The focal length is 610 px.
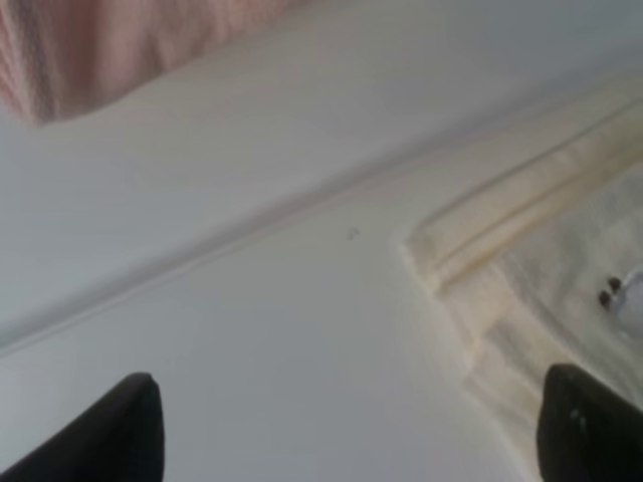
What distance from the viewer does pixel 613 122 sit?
0.21 meters

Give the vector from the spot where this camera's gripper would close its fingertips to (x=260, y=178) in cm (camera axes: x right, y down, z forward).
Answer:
(-2.5, -5.2, 7.8)

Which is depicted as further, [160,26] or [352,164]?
[352,164]

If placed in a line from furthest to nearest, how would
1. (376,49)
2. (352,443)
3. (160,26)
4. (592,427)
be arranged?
(352,443), (376,49), (160,26), (592,427)

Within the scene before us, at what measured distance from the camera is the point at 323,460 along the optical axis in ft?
0.77

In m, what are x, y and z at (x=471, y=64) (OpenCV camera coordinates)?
(0.047, -0.058, 0.198)

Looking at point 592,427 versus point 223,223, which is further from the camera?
point 223,223

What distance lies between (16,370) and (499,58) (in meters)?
0.19

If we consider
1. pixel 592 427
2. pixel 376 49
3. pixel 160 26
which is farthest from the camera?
pixel 376 49

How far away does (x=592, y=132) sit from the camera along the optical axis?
0.684 feet

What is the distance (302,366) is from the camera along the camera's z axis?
22.3 centimetres

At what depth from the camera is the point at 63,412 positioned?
0.718 feet

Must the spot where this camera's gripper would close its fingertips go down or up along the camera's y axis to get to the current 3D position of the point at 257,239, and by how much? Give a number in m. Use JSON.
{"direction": "up", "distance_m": 0.032}

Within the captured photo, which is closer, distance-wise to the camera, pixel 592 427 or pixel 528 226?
pixel 592 427

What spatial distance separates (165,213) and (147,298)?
0.03 metres

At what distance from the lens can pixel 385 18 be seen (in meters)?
0.19

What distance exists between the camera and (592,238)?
0.22 m

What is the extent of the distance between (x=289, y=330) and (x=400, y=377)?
0.150 ft

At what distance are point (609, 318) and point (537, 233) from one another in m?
0.05

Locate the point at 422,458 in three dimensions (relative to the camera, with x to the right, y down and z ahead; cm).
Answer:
(3.7, 8.3, 23.8)

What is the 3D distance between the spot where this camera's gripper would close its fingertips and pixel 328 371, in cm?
10.2

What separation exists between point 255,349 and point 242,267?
31 millimetres

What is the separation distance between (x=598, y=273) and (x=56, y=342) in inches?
7.61

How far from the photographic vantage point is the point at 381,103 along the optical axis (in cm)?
19.9

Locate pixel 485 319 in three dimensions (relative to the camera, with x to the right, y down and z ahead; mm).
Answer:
(58, 27, 225)

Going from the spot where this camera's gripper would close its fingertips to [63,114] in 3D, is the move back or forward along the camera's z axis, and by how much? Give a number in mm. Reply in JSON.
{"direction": "forward", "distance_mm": 30}

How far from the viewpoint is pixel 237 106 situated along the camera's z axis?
19.5 cm
